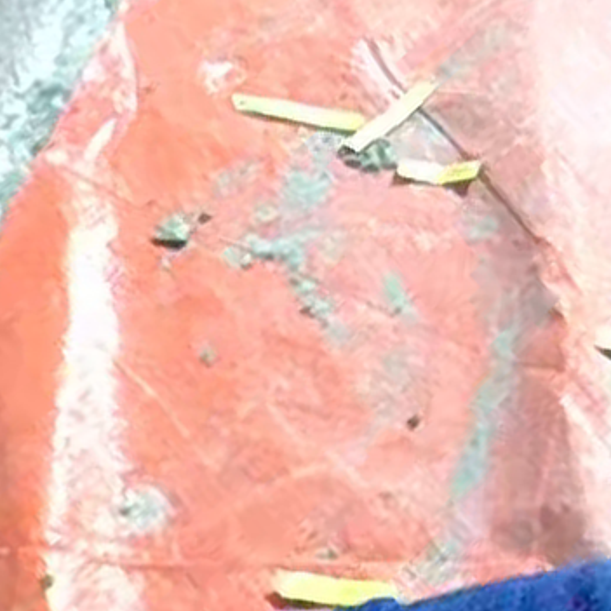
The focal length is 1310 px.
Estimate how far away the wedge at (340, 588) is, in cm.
66.2
